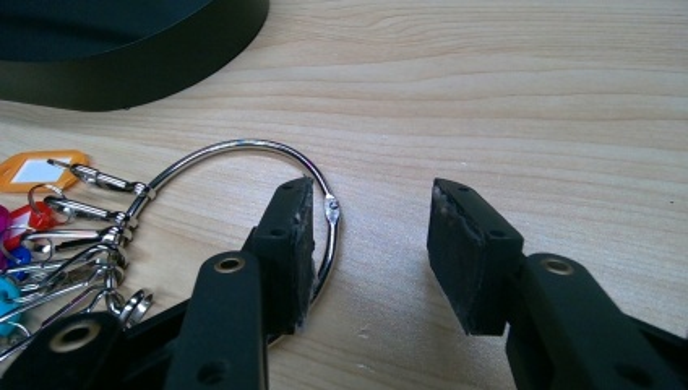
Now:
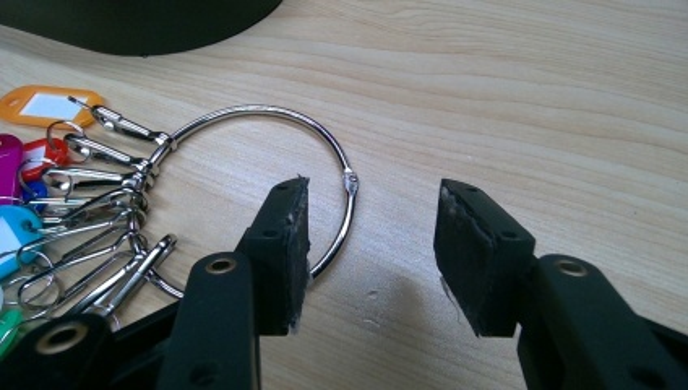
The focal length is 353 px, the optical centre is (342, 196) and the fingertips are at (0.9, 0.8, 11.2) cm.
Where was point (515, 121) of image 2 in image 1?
[513, 116]
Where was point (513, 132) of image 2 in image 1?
[512, 129]
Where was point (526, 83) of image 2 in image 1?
[522, 74]
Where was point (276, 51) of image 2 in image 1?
[254, 82]
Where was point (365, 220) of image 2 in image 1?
[352, 249]
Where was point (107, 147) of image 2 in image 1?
[85, 204]
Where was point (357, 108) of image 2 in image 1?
[338, 128]
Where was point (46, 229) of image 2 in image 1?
[23, 298]
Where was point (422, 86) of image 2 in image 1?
[407, 95]
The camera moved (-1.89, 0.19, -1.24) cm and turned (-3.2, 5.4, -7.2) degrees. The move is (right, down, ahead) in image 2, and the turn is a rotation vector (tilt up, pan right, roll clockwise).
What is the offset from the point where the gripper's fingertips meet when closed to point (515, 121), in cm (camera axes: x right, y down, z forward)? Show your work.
In image 1: (513, 116)
Lens distortion: small
Corrected for the turn = (513, 116) rotated by (3.2, -5.4, 7.2) degrees = (485, 118)
Parallax in x = 485 - 515 = -30 px
Pixels from centre = 485 - 342 = 143 px
Depth = (focal length * move right - pixels from centre * move ahead) / parallax = (353 * (-1.89) - 143 * (-1.24)) / (-30) = (-667.17 - (-177.32)) / (-30) = -489.85 / (-30) = 16.3 cm
Right of the camera = (x - centre x) * depth / focal length = (515 - 342) * 16.3 / 353 = 8.0 cm
Down from the camera = (y - centre y) * depth / focal length = (121 - 196) * 16.3 / 353 = -3.5 cm
From the fingertips = (right, down, depth) - fingertips = (8.0, -3.5, 16.3) - (0.9, 0.8, 11.2) = (7.1, -4.3, 5.1) cm
Would closing now pinch that exact spot? no
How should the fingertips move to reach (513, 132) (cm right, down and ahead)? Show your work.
In image 1: (512, 129)
Lens distortion: small
Corrected for the turn = (512, 129) rotated by (3.2, -5.4, 7.2) degrees = (482, 131)
Parallax in x = 482 - 513 = -31 px
Pixels from centre = 482 - 342 = 140 px
Depth = (focal length * move right - pixels from centre * move ahead) / parallax = (353 * (-1.89) - 140 * (-1.24)) / (-31) = (-667.17 - (-173.6)) / (-31) = -493.57 / (-31) = 15.9 cm
Right of the camera = (x - centre x) * depth / focal length = (513 - 342) * 15.9 / 353 = 7.7 cm
Down from the camera = (y - centre y) * depth / focal length = (132 - 196) * 15.9 / 353 = -2.9 cm
From the fingertips = (right, down, depth) - fingertips = (7.7, -2.9, 15.9) - (0.9, 0.8, 11.2) = (6.8, -3.7, 4.7) cm
Would closing now pinch that exact spot? no
